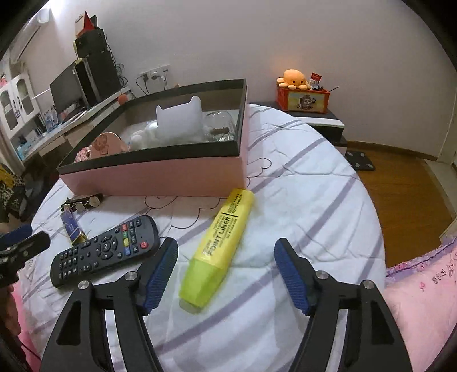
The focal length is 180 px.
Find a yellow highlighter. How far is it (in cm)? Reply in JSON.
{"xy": [218, 249], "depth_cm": 11.8}
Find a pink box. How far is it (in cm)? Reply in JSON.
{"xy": [160, 174], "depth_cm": 15.6}
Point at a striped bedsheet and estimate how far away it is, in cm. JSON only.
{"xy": [300, 183], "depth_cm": 16.4}
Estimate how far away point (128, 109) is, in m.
0.327
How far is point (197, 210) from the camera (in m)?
0.160
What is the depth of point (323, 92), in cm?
83.6
